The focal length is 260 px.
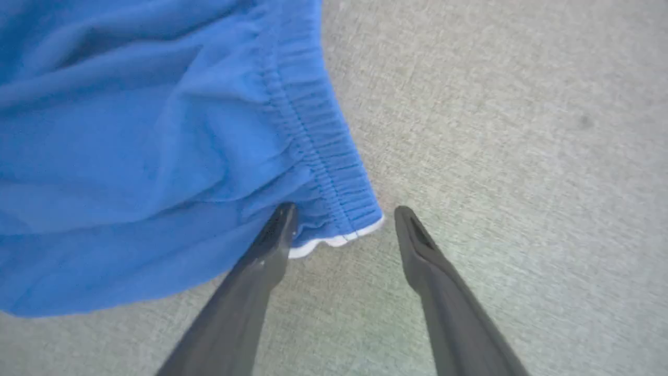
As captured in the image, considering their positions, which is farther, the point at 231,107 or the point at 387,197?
the point at 387,197

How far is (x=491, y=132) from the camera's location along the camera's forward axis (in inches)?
4.53

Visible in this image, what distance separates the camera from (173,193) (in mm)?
96

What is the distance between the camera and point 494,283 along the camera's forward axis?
110 mm

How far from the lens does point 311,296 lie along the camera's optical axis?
0.108 m

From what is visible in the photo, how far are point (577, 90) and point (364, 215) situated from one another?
122mm

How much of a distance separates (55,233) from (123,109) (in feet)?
0.192

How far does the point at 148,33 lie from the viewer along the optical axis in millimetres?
105

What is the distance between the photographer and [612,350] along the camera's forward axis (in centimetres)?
11.1

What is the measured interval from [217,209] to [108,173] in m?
0.048

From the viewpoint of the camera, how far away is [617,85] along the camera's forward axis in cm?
12.2

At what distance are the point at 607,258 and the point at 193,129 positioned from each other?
0.603ft

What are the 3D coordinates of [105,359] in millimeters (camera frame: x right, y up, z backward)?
(-100, -76, -108)

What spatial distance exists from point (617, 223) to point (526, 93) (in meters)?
0.074

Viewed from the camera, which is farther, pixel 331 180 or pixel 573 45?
pixel 573 45

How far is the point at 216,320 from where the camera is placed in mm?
60

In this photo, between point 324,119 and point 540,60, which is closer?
point 324,119

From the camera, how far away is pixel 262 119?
0.291ft

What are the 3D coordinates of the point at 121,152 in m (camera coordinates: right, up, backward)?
(-0.087, 0.014, -0.104)

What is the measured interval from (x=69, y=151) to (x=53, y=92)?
0.026m

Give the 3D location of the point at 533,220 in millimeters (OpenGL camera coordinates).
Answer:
(88, -15, -113)
